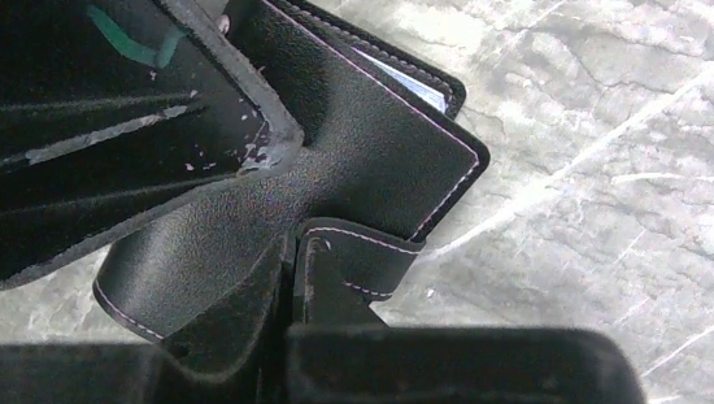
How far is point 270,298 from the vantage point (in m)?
0.098

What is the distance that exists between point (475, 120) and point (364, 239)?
1.92 inches

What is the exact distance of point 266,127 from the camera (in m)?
0.123

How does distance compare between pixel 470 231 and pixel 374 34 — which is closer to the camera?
pixel 374 34

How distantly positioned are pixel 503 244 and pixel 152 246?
108 mm

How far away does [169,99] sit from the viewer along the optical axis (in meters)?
0.102

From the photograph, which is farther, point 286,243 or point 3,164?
point 286,243

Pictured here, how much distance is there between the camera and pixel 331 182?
15.6cm

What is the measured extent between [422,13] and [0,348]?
5.70 inches

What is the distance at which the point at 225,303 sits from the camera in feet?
0.314

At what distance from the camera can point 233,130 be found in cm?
11.8

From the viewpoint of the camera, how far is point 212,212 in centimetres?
16.1

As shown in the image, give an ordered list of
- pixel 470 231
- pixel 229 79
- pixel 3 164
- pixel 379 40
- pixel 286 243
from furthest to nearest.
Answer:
pixel 470 231
pixel 379 40
pixel 286 243
pixel 229 79
pixel 3 164

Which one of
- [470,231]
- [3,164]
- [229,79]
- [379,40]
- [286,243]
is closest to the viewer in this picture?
[3,164]

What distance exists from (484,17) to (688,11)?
0.183 feet

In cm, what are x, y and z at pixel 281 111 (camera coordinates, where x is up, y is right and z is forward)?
(2.0, -1.7, 12.3)

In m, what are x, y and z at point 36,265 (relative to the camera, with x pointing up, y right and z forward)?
(-0.011, -0.054, 0.092)

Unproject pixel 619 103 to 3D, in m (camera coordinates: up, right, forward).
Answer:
(0.029, 0.076, 0.166)

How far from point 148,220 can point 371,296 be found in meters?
0.076

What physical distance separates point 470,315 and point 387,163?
0.066 m

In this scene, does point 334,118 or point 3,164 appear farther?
point 334,118

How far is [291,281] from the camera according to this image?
0.111 metres

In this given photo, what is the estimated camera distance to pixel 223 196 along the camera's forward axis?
160 millimetres
